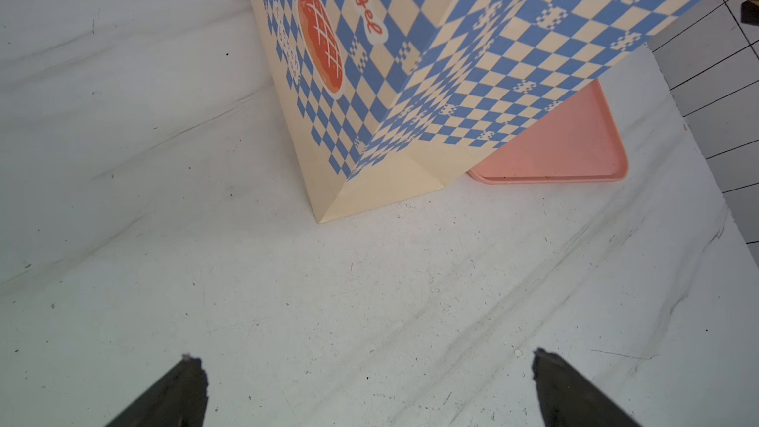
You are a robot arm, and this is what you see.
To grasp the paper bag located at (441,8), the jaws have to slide right.
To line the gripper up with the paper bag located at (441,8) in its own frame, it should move 1.0 in to the right and 3.4 in up.
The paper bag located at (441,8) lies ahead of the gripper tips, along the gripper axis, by 2.0 in.
